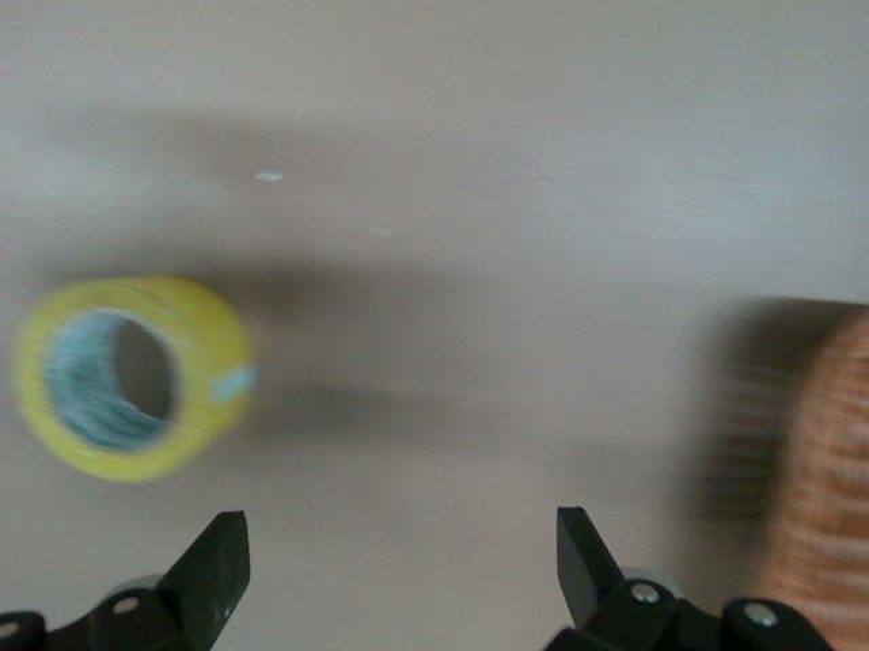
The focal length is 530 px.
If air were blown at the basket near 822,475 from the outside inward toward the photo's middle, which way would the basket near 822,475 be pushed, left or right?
Left.
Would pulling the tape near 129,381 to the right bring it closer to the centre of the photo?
Yes.
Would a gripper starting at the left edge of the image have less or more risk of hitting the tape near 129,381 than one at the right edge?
More.
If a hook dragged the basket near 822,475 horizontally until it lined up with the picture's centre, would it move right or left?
Left.
